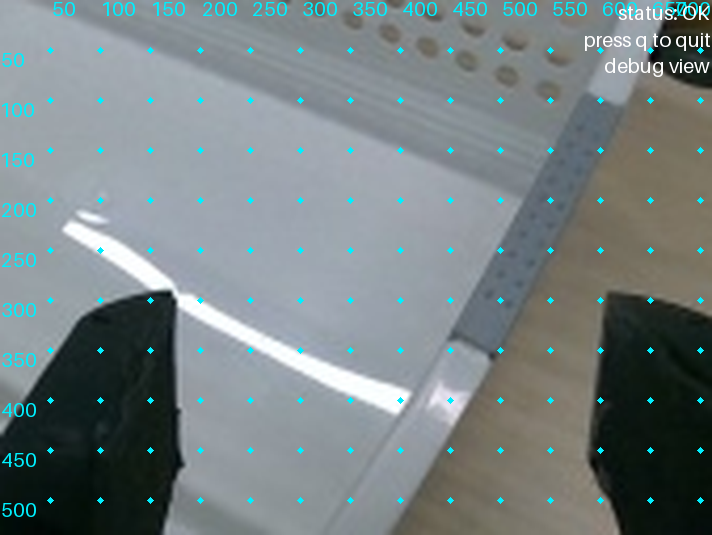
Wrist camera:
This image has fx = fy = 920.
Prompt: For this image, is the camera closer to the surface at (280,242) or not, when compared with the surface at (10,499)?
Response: No.

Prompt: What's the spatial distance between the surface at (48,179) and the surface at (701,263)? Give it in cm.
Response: 22.3 centimetres.

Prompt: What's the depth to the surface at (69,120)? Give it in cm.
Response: 33.4 centimetres.

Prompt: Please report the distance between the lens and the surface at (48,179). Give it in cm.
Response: 31.9 centimetres.

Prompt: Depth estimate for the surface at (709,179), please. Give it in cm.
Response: 32.2 centimetres.

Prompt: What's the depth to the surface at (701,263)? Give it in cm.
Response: 30.3 centimetres.

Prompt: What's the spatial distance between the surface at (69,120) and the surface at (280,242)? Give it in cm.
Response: 9.7 centimetres.

